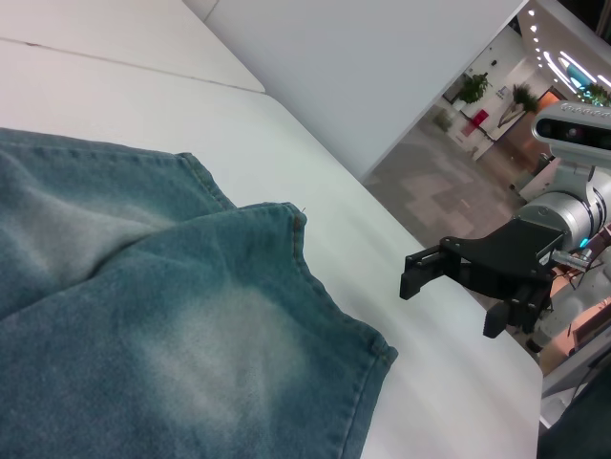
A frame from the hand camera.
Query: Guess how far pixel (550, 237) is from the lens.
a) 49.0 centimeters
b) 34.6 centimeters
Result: a
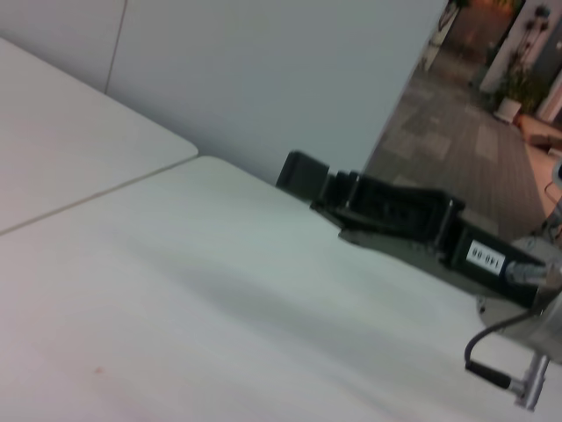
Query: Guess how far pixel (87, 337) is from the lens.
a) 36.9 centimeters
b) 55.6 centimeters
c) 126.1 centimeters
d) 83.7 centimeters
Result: a
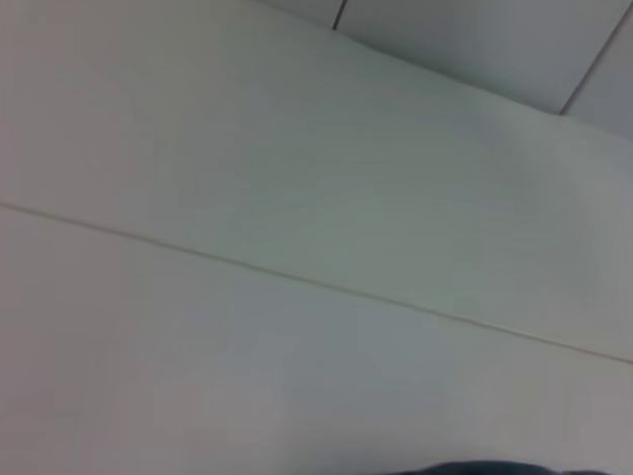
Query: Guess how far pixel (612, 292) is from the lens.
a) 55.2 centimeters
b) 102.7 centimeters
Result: a
